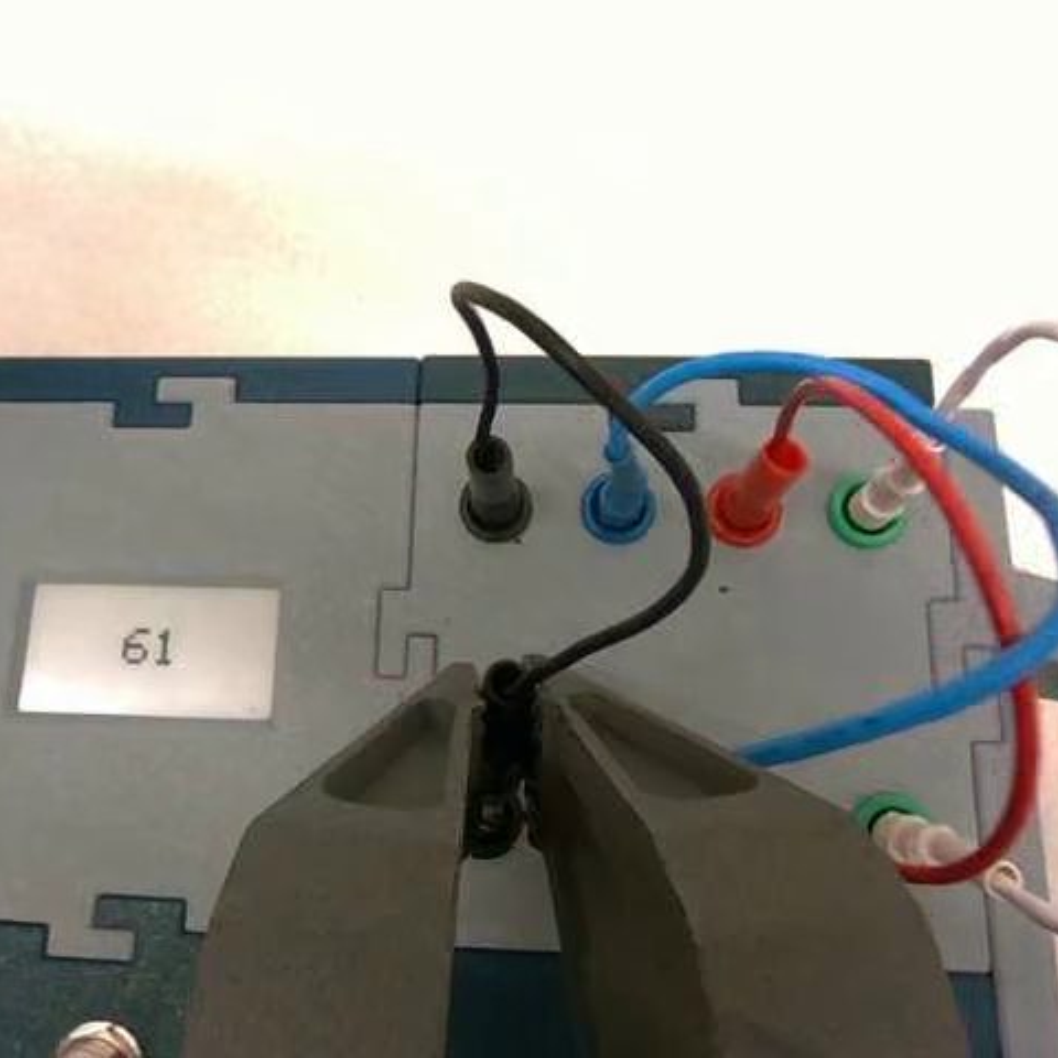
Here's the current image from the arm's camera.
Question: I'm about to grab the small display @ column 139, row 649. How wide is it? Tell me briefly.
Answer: Measured across, the small display @ column 139, row 649 comes to 2.5 cm.

